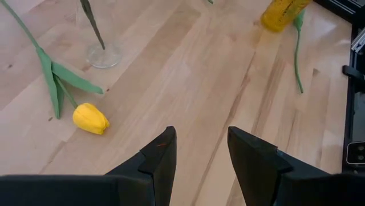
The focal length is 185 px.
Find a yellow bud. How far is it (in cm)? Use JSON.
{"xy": [90, 119], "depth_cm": 23.5}
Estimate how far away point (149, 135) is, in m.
0.272
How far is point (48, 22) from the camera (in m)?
0.301
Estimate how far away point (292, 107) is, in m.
0.359
